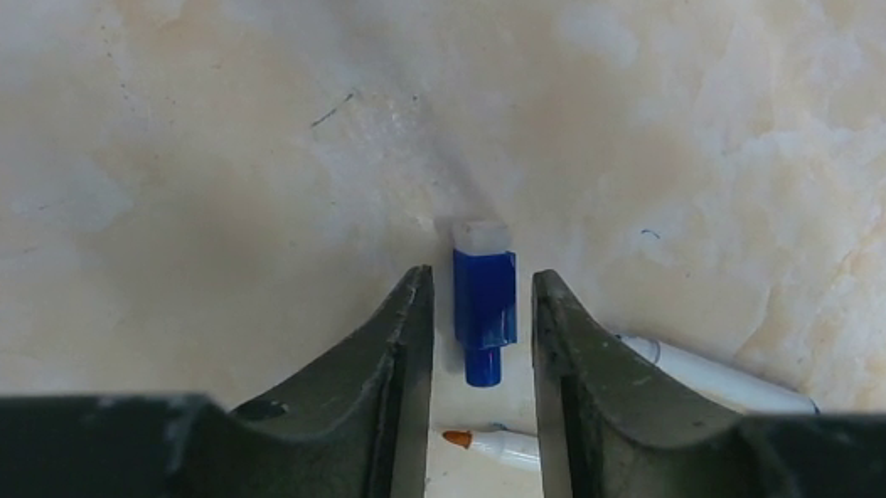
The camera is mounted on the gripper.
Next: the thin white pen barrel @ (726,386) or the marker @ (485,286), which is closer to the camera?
The marker

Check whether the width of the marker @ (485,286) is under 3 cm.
Yes

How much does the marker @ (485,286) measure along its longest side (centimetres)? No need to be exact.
4 cm

